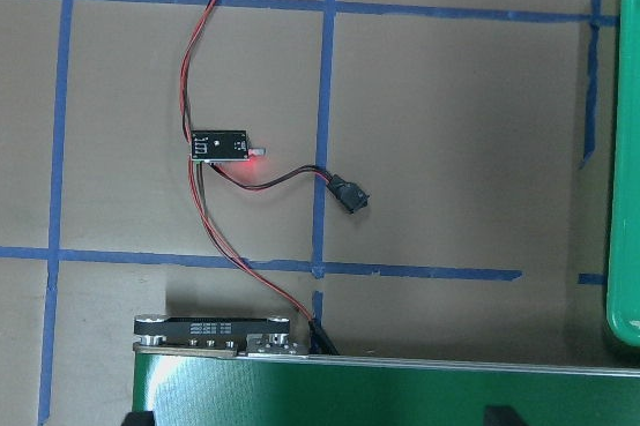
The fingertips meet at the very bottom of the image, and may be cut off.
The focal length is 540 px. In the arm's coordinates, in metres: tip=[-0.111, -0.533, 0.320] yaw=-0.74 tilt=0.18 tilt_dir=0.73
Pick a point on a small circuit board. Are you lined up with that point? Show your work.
Small circuit board: pixel (221, 148)
Spot straight below the gripper: (286, 319)
Error right in the picture ≈ -0.053 m
Error up in the picture ≈ 0.149 m
Picture right, in the arm's axes = (cos(yaw), sin(yaw)) = (cos(-0.74), sin(-0.74)) = (0.738, -0.674)
Picture up, in the arm's axes = (-sin(yaw), cos(yaw)) = (0.674, 0.738)
Move = error right × picture right + error up × picture up = -0.053 × (0.738, -0.674) + 0.149 × (0.674, 0.738) = (0.061, 0.146) m
Target = tip + move = (-0.111, -0.533) + (0.061, 0.146) = (-0.050, -0.387) m
Length of the move = √(0.061² + 0.146²) = 0.158 m
Lined up (within 0.02 m)? 0.158 ≥ 0.02, so no
